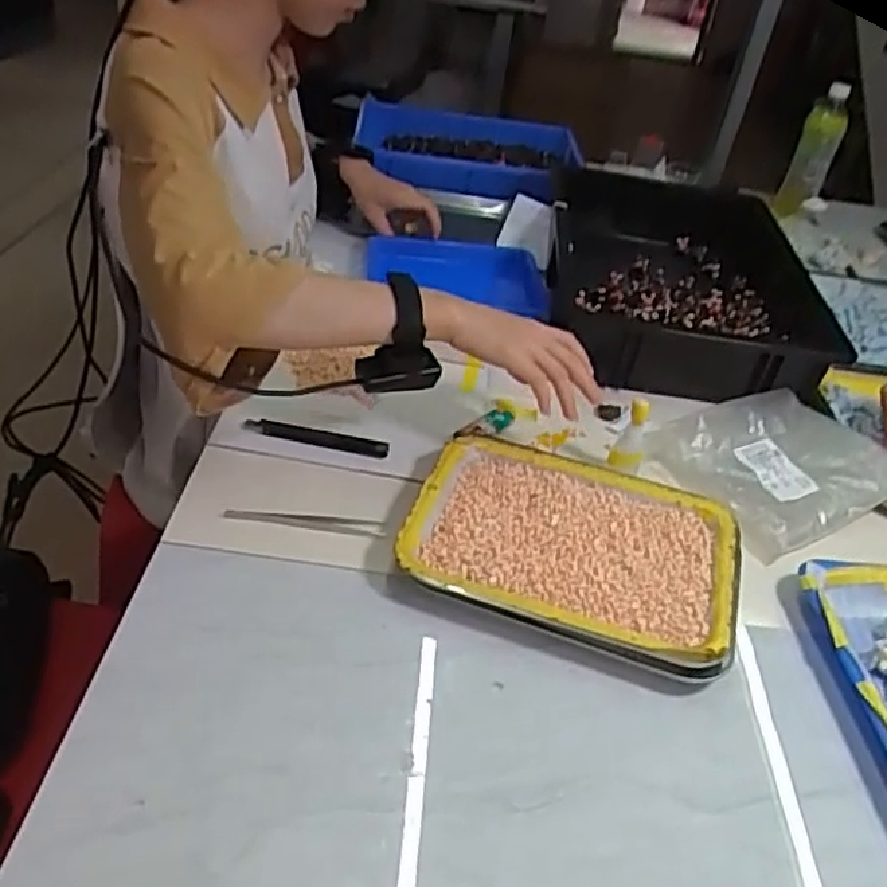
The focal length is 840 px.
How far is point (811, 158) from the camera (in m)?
1.283
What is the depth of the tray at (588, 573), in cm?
67.4
